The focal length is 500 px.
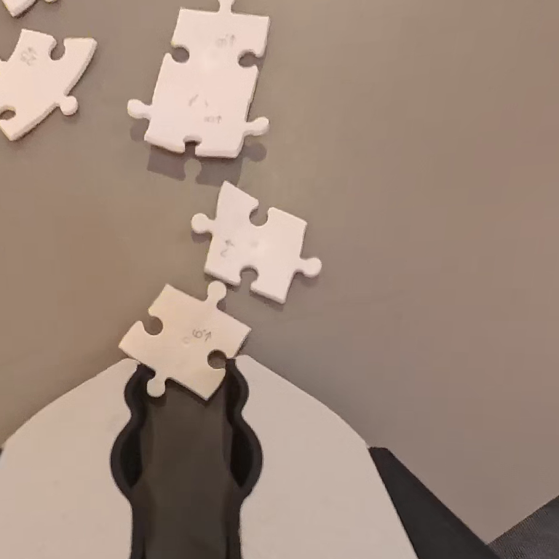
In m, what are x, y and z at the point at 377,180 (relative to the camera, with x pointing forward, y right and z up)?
(0.170, 0.027, 0.026)

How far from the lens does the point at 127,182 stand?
0.528 ft

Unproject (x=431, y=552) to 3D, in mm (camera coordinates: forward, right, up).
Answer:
(71, 22, -41)

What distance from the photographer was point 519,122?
180 millimetres

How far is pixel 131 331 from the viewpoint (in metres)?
0.140

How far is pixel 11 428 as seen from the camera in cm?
13.1

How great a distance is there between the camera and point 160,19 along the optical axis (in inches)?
7.12

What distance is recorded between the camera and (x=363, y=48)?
0.603 ft

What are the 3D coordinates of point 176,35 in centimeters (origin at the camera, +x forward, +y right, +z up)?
(17.4, -3.5, 7.2)

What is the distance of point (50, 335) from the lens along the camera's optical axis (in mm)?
142

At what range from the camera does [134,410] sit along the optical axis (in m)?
0.103

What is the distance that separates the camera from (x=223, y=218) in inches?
6.20
